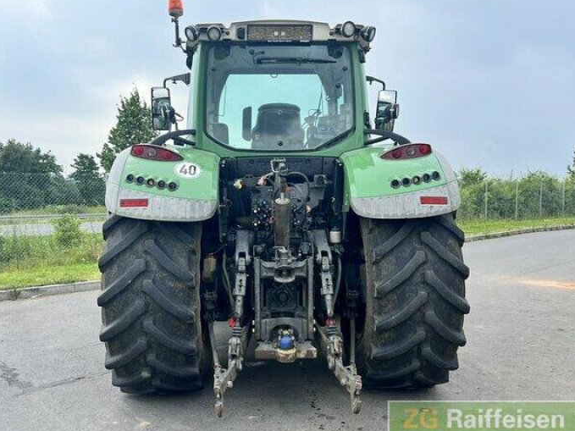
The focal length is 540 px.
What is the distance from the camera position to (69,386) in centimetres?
396

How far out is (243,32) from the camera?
12.8ft

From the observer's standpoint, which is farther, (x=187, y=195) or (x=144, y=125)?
(x=144, y=125)

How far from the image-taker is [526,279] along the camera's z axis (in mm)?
9055

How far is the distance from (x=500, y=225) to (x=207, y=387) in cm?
1939

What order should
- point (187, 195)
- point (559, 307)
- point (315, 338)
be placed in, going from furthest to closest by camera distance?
1. point (559, 307)
2. point (315, 338)
3. point (187, 195)

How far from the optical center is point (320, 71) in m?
4.12

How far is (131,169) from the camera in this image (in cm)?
332

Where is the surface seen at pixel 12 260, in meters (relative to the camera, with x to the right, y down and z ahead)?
(-5.06, 0.82, 9.72)

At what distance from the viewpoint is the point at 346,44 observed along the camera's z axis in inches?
161

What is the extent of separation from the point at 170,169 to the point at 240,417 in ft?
5.31

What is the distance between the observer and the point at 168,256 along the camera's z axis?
330cm

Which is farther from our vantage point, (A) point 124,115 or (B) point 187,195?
(A) point 124,115

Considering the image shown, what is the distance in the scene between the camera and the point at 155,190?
10.6ft

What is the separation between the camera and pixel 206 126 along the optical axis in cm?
401

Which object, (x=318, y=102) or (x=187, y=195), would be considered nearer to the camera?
(x=187, y=195)

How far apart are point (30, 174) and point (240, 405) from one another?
8979mm

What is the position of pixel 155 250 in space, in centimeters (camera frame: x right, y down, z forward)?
(-81, 21, 326)

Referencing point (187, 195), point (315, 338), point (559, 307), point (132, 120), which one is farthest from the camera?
point (132, 120)

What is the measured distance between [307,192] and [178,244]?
41.9 inches

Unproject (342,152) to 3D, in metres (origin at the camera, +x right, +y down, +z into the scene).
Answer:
(0.40, -0.46, 3.99)

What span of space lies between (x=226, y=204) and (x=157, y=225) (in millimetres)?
588

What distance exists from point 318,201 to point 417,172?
823mm
